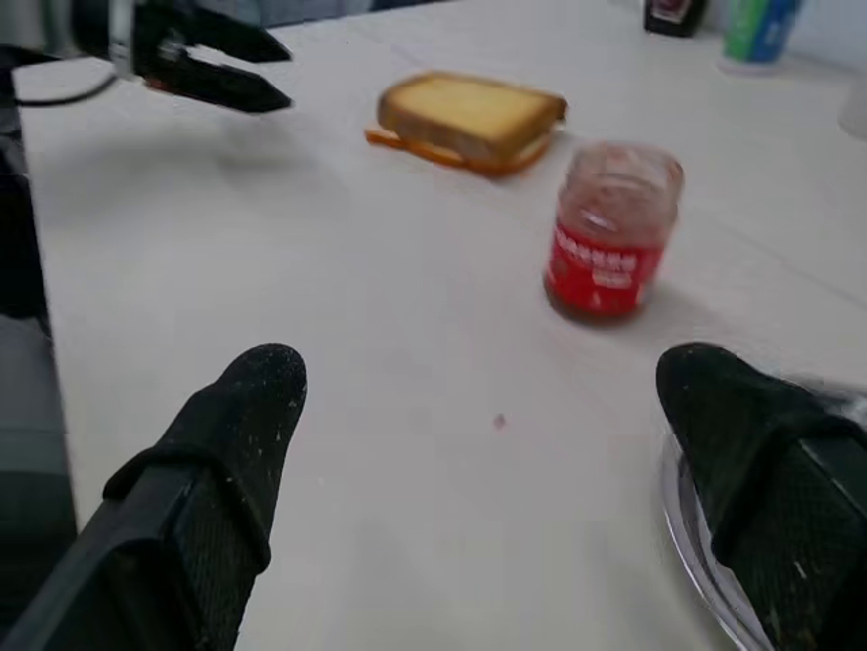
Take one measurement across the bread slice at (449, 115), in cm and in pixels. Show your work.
Physical size ≈ 13.6 cm
Endpoints: (381, 100), (543, 136)
Size in pixels = sqrt((543 - 381)^2 + (136 - 100)^2) = 166 px
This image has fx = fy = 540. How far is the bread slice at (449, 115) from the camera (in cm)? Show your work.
Distance = focal length * physical size / size in pixels = 540 * 13.6 / 166 = 44.2 cm
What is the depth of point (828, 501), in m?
0.060
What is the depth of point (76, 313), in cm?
29.9
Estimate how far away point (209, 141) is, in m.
0.444
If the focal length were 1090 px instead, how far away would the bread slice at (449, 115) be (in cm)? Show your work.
Distance = focal length * physical size / size in pixels = 1090 * 13.6 / 166 = 89.3 cm
